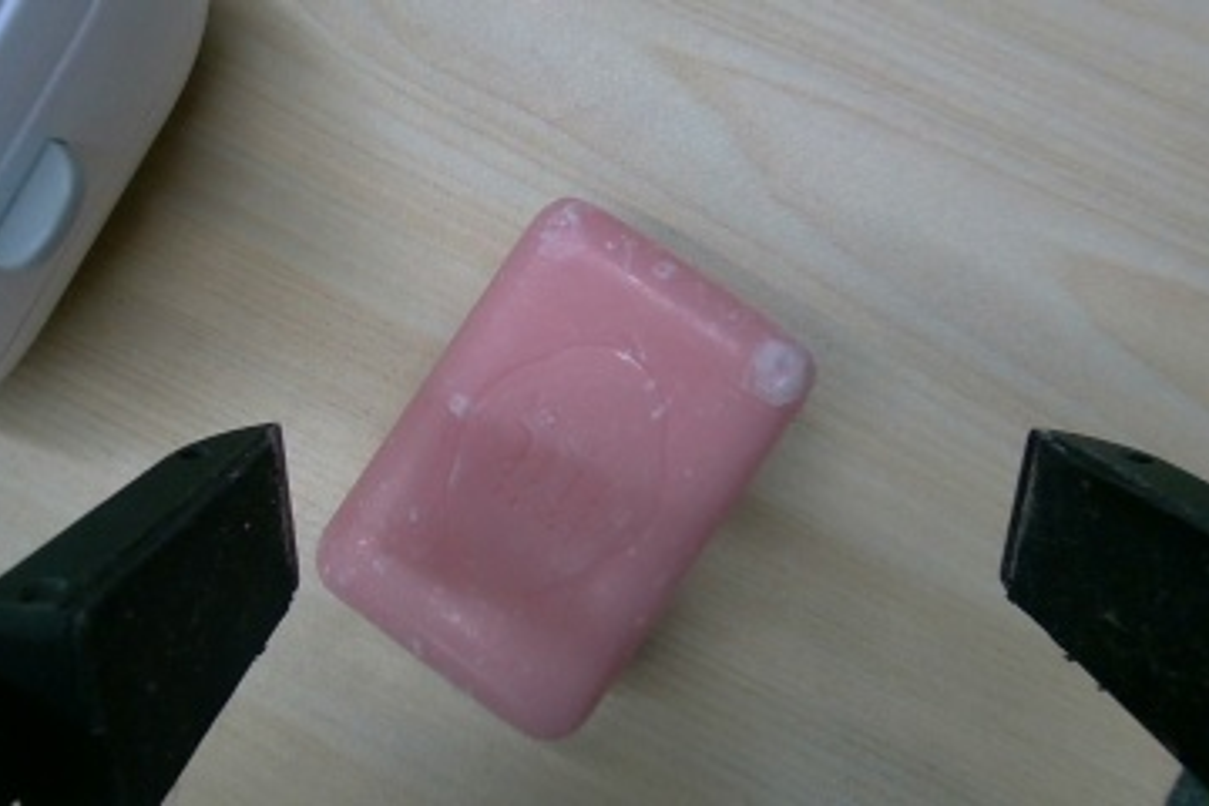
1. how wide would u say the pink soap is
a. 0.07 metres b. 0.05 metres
b
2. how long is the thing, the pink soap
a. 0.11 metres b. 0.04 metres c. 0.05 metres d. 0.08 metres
d
